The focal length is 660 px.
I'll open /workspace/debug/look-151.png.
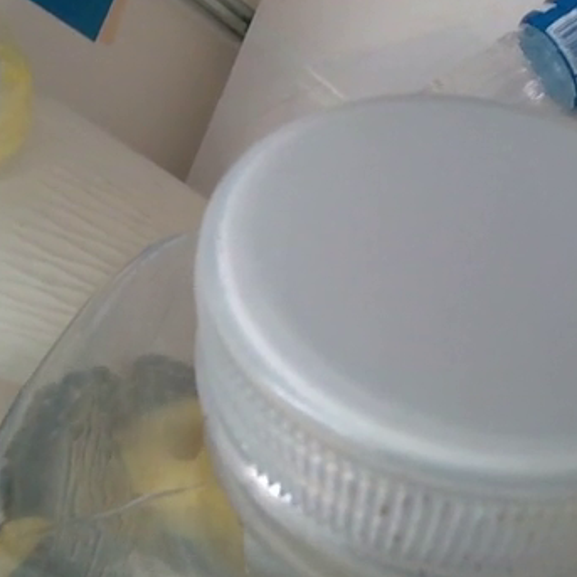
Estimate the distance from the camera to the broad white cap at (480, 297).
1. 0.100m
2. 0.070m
2.
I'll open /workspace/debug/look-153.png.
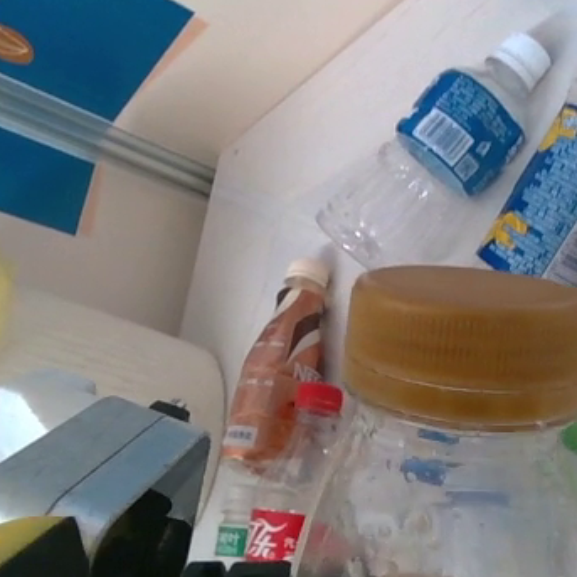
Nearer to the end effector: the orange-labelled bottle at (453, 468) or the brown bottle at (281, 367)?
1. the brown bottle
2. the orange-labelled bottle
2.
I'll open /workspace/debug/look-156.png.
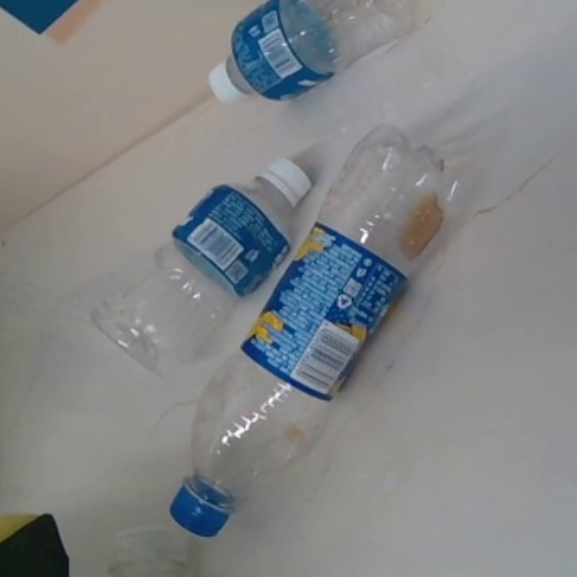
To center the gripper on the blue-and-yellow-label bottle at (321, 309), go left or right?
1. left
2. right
1.
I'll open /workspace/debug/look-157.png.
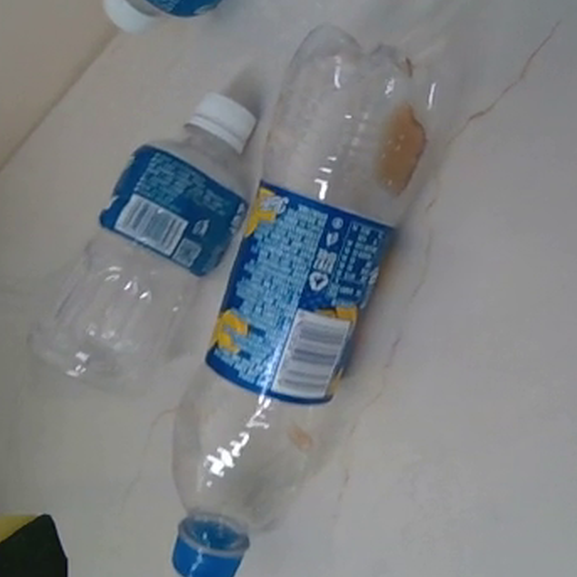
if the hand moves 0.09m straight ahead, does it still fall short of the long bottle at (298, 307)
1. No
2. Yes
2.
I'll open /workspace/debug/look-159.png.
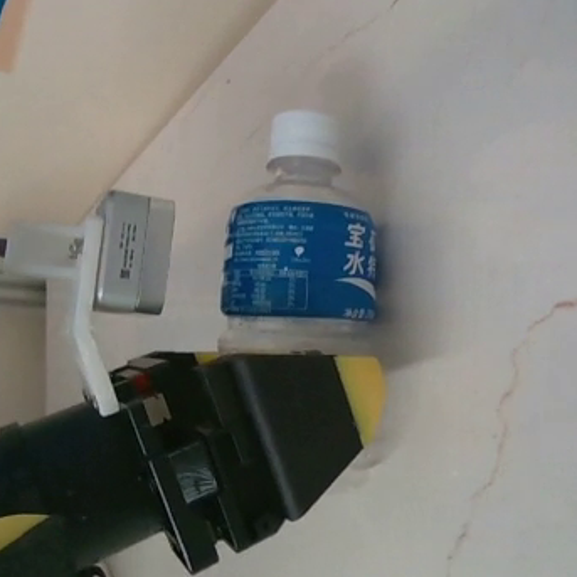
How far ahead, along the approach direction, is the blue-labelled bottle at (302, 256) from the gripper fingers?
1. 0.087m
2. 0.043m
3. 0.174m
3.
